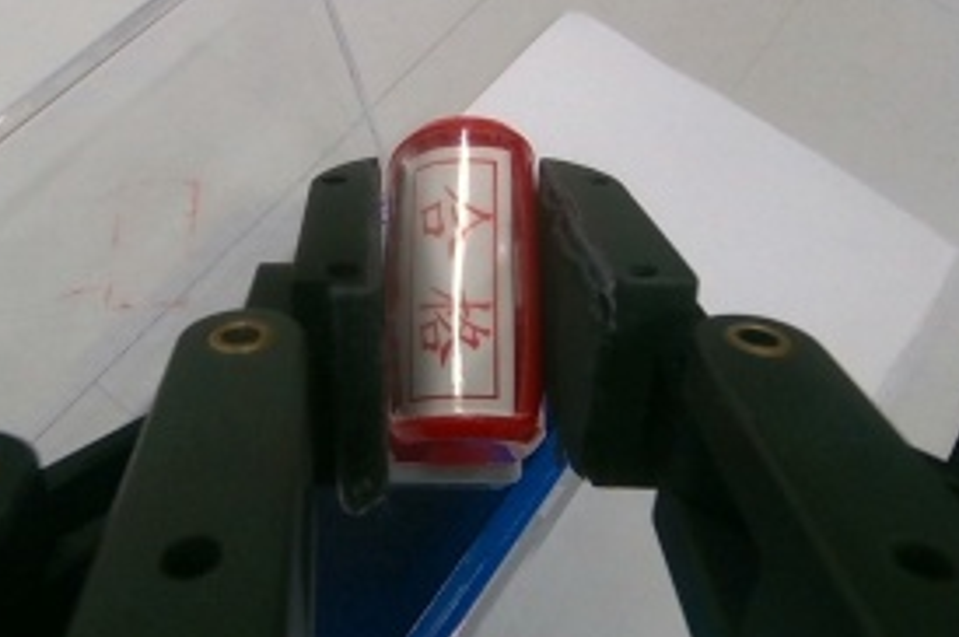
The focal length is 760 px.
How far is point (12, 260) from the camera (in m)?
0.221
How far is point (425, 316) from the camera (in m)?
0.103
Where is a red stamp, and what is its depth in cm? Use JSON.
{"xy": [463, 292], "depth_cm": 10.3}
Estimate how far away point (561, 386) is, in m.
0.098
